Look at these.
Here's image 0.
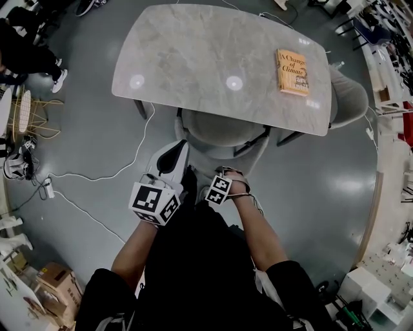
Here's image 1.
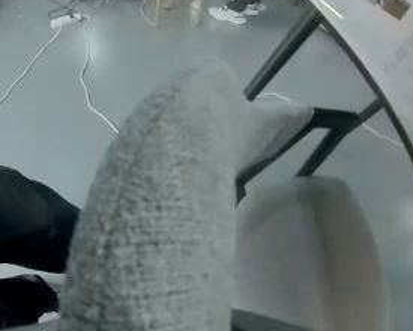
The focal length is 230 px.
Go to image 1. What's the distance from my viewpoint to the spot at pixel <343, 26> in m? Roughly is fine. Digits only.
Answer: 0.3
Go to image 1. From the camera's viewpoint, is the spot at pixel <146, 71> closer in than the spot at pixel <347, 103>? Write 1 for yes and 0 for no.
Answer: 1
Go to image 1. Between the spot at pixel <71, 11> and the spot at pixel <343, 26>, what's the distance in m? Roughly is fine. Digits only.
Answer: 2.0
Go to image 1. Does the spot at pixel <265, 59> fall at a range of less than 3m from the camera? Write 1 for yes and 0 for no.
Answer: 1
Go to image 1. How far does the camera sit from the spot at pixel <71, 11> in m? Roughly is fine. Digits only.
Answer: 1.5
